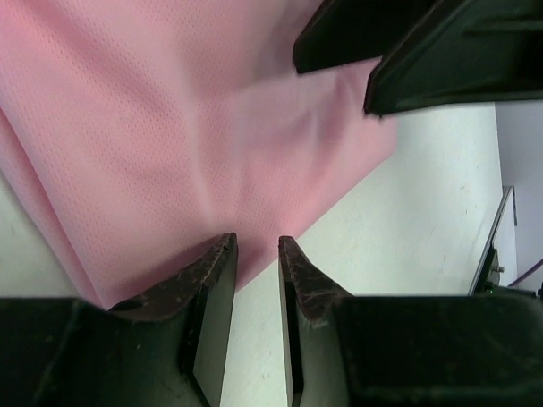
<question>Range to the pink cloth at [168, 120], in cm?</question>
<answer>12.4</answer>
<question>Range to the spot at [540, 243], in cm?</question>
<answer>72.3</answer>
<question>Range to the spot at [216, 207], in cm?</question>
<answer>14.5</answer>
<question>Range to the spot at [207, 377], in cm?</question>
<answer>9.3</answer>
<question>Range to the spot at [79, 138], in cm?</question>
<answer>10.3</answer>
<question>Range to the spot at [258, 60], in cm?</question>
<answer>15.9</answer>
